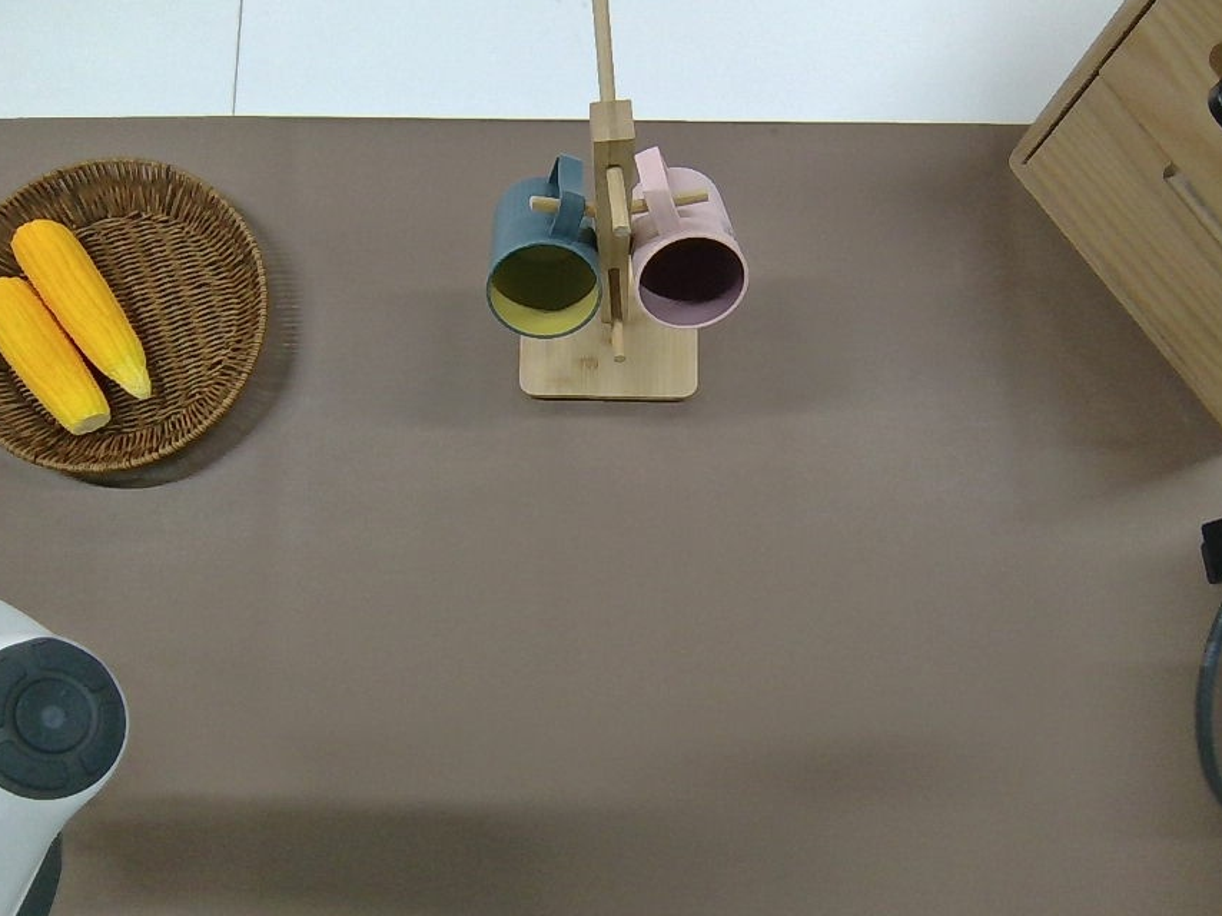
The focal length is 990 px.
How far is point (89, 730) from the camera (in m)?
0.426
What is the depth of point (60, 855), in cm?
45.2
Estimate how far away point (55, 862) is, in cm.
44.6
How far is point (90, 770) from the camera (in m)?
0.422
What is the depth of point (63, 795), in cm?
41.1
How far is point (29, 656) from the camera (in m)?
0.420
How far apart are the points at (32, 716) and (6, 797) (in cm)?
3.3
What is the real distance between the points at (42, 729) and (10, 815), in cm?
3.4
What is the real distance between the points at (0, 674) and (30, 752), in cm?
3.4
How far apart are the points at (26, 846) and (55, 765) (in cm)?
3.5
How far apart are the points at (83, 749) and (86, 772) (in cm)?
1.0
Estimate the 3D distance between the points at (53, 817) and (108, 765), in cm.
2.8
